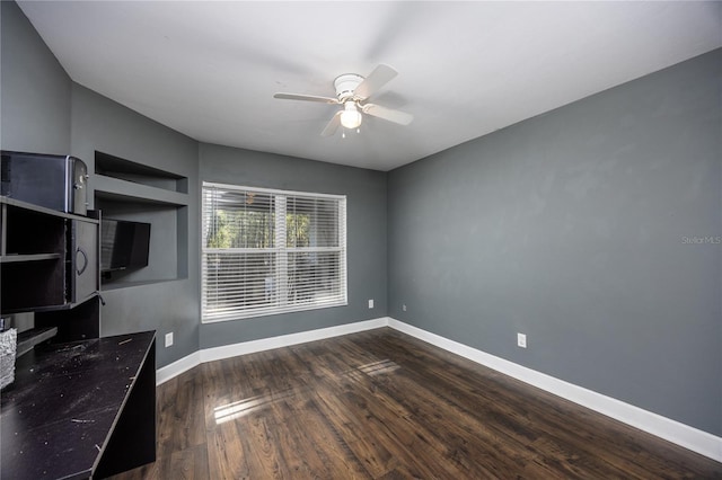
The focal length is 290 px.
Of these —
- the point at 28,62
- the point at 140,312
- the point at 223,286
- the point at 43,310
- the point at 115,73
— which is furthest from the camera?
the point at 223,286

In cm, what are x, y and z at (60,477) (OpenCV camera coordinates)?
(-72, 56, 69)

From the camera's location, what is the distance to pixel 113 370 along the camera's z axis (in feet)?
4.24

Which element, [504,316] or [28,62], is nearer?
[28,62]

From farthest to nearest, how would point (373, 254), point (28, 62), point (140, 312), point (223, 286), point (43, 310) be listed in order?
point (373, 254)
point (223, 286)
point (140, 312)
point (28, 62)
point (43, 310)

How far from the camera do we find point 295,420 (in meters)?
2.23

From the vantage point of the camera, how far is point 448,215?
3.70m

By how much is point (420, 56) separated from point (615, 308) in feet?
7.74

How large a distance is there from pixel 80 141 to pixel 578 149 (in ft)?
13.0

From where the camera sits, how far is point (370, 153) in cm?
381

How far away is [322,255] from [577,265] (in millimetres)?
2973

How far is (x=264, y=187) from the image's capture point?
12.2 feet

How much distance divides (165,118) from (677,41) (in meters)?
3.86

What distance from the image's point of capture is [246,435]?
2059 mm

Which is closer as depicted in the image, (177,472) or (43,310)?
(43,310)

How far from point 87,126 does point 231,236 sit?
1625mm

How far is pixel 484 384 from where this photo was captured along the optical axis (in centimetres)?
277

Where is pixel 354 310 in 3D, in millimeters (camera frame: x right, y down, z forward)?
(-94, 1064, 4379)

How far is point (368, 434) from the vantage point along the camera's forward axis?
6.78 feet

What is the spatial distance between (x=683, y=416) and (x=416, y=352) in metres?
2.21

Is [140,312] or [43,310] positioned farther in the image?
[140,312]

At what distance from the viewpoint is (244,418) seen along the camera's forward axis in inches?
88.8

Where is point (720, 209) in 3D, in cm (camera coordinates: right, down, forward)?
(222, -19, 180)
